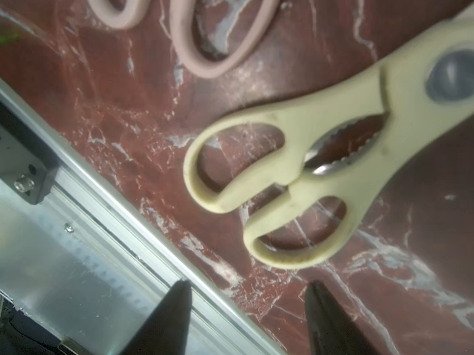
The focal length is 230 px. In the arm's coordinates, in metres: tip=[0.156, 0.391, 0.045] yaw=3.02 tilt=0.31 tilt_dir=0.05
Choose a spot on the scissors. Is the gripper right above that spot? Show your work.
Scissors: at (445, 74)
Spot straight below the gripper: (264, 240)
Offset right in the picture ≈ 0.049 m
Offset up in the picture ≈ 0.080 m
Picture right, in the arm's axes = (cos(yaw), sin(yaw)) = (cos(3.02), sin(3.02)) = (-0.993, 0.121)
Picture up, in the arm's axes = (-sin(yaw), cos(yaw)) = (-0.121, -0.993)
Move = offset right * picture right + offset up * picture up = 0.049 * (-0.993, 0.121) + 0.080 * (-0.121, -0.993) = (-0.058, -0.074) m
Goal = tip + move = (0.156, 0.391) + (-0.058, -0.074) = (0.098, 0.317) m
Distance to move = sqrt((-0.058)^2 + (-0.074)^2) = 0.094 m
Lined up (within 0.02 m)? 0.094 >= 0.02, so no
